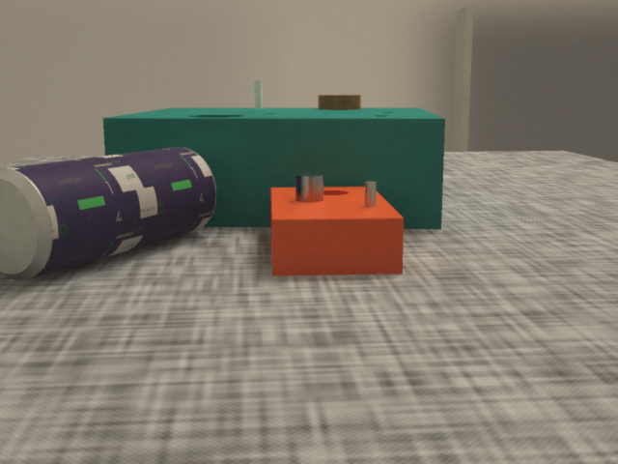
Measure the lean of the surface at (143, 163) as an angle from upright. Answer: ~57°.
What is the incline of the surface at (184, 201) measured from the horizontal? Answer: ~89°.
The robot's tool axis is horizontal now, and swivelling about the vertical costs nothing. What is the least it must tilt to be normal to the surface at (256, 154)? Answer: ~0°.
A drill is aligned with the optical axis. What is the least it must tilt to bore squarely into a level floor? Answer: ~78°.
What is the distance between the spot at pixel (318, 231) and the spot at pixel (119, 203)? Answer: ~0.102 meters.
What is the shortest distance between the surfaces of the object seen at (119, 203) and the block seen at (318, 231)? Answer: ~0.032 meters.
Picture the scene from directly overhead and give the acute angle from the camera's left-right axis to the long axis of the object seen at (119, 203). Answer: ~61°.
